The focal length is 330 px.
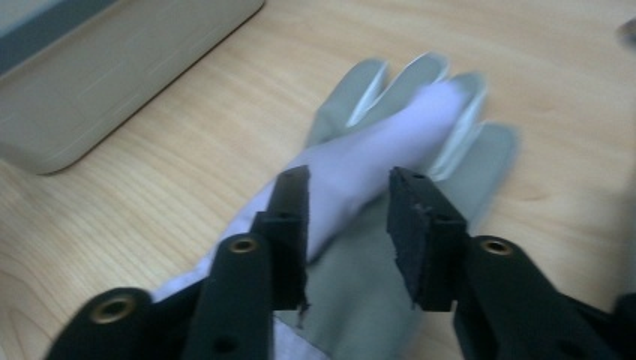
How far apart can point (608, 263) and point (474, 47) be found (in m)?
0.167

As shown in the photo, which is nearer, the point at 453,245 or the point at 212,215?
the point at 453,245

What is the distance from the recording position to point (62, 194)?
0.217 metres

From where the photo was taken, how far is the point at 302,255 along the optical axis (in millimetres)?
76

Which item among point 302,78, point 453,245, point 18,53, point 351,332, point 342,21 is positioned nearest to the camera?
point 453,245

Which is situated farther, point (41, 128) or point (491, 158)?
point (41, 128)

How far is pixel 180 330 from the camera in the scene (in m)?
0.062

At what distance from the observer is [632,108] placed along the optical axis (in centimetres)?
20.1

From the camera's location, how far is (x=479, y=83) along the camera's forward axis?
19.2 centimetres

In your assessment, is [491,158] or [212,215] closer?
[491,158]

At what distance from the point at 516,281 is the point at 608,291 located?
13.8cm

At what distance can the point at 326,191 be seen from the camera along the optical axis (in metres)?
0.148

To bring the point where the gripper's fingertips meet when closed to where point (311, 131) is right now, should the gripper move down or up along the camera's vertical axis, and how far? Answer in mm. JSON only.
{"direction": "up", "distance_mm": 39}

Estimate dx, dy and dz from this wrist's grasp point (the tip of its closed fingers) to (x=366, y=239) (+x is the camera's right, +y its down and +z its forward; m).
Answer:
(0.014, 0.018, 0.036)

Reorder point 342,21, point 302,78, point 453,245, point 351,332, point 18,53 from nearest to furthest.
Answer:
point 453,245 → point 351,332 → point 18,53 → point 302,78 → point 342,21

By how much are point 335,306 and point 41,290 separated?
17.2 cm

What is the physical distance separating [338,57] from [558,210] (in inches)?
7.07

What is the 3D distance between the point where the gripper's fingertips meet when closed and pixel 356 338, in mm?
57

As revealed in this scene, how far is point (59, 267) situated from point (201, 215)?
87mm

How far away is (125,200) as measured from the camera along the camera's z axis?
20.9cm

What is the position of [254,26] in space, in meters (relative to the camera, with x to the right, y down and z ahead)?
(-0.055, -0.137, 0.288)

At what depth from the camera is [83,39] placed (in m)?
0.190

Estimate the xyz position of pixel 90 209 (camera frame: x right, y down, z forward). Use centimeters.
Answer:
(-14.5, 1.8, 20.8)

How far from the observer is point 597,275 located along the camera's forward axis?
0.156 m

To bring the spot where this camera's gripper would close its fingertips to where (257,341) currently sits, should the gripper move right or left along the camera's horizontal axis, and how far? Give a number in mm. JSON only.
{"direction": "left", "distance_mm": 18}

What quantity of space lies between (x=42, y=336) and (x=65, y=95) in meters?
0.138

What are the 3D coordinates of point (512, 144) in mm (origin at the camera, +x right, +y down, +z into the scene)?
(106, -20, 175)
